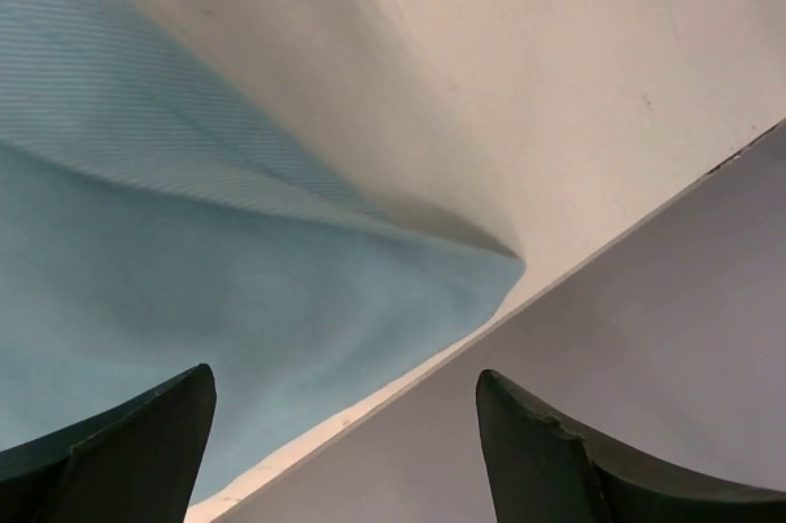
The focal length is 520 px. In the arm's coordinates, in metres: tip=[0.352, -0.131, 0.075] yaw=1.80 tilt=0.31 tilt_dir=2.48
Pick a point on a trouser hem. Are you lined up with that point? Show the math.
Trouser hem: at (142, 263)
Spot straight below the gripper: (310, 265)
Error right in the image ≈ -0.058 m
Error up in the image ≈ 0.010 m
Image right, in the arm's axes = (cos(yaw), sin(yaw)) = (cos(1.80), sin(1.80)) = (-0.227, 0.974)
Image up, in the arm's axes = (-sin(yaw), cos(yaw)) = (-0.974, -0.227)
Move = error right × image right + error up × image up = -0.058 × (-0.227, 0.974) + 0.010 × (-0.974, -0.227) = (0.003, -0.059) m
New position = tip + move = (0.352, -0.131) + (0.003, -0.059) = (0.355, -0.190) m
Length of the move = √(0.003² + (-0.059)²) = 0.059 m
Lined up (within 0.02 m)? 0.059 ≥ 0.02, so no
